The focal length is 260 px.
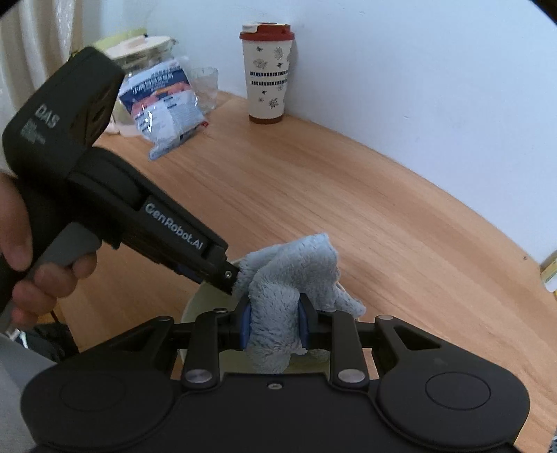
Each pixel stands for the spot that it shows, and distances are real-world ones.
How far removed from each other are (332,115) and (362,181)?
0.146 m

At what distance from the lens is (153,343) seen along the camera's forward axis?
0.068 metres

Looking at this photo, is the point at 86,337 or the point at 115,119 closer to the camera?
the point at 86,337

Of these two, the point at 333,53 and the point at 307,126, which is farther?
the point at 307,126

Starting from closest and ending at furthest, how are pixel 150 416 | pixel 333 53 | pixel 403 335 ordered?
pixel 150 416 → pixel 403 335 → pixel 333 53

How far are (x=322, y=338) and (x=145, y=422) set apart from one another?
0.070 m

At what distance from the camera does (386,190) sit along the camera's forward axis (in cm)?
34.0

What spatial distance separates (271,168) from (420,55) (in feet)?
0.859

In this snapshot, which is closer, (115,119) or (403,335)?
(403,335)

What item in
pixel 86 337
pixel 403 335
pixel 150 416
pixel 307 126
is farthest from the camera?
pixel 307 126

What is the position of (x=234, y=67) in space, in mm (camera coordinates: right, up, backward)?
(-97, 353, -455)

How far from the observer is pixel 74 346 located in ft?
0.577

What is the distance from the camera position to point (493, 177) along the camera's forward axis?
272 mm

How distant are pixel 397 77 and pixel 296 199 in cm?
22.7

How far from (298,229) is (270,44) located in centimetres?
27.9

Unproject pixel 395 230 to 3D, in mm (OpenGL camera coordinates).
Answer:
(140, 8, -294)

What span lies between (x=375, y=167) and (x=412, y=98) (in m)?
0.123

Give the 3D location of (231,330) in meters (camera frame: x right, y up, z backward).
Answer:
(-0.018, -0.035, -0.092)

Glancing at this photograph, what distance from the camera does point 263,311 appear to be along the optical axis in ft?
0.376

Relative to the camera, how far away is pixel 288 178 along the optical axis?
340 millimetres

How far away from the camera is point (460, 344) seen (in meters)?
0.203

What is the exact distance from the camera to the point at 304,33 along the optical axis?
0.311 m

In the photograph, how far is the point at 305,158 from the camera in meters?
0.374
